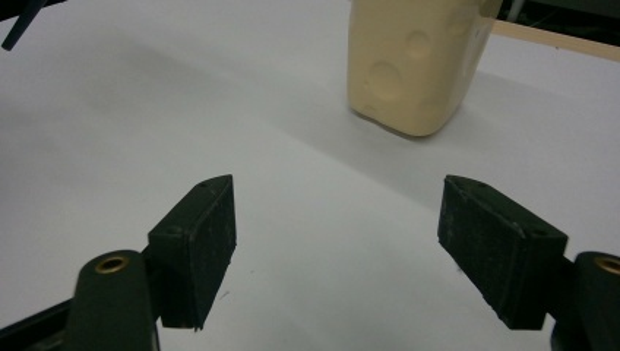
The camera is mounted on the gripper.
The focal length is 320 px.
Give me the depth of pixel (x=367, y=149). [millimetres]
I'd estimate 243 millimetres.
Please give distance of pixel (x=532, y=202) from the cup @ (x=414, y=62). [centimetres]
About 12 centimetres apart.
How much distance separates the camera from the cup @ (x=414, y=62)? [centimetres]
The cup @ (x=414, y=62) sits about 20 centimetres away.
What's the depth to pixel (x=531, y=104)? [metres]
I'd say 0.27 metres.
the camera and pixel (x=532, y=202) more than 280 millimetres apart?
no
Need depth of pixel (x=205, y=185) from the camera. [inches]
Roughly 4 inches.
